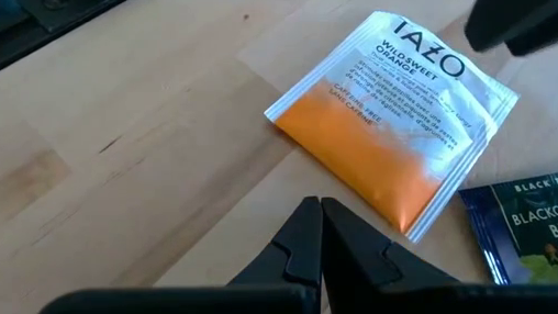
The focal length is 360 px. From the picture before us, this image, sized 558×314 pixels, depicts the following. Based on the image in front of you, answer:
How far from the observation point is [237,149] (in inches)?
4.38

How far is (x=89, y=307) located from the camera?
0.117 ft

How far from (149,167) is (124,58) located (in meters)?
0.042

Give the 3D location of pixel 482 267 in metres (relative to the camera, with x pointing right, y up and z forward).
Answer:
(0.059, -0.032, 0.102)

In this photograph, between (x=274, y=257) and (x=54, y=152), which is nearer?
(x=274, y=257)

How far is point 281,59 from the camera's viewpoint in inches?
5.03

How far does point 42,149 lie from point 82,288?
0.043m

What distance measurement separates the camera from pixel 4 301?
0.089 metres

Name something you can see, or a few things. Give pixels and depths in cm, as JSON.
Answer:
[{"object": "orange sachet", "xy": [394, 116], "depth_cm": 11.7}]

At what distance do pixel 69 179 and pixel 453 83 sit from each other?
0.423 feet

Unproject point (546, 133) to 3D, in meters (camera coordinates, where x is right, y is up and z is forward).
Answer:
(0.096, 0.008, 0.124)

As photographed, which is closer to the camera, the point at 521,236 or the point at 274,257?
the point at 274,257

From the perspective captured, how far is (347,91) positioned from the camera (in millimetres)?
120

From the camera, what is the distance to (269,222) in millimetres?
103

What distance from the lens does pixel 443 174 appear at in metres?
0.111

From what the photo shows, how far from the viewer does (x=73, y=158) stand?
4.18 inches
